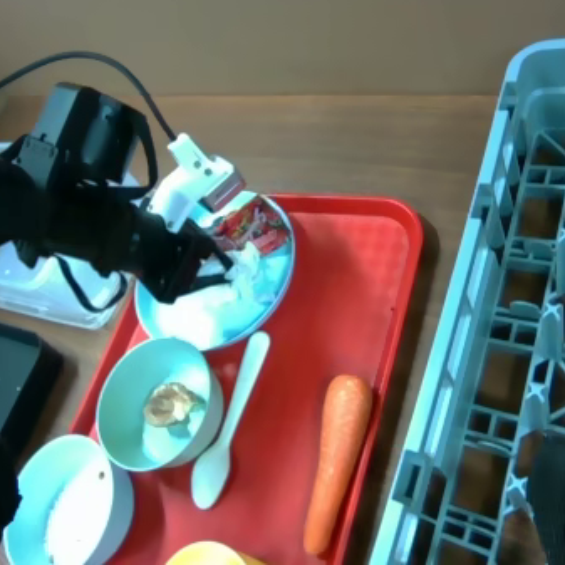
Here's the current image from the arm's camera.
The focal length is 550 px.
Q: width of the red printed wrapper?
A: 6.0 centimeters
Q: Depth to the red printed wrapper, please.
A: 50.1 centimeters
Q: How far does the orange carrot lie from the point of view of this shot?
A: 40.9 centimeters
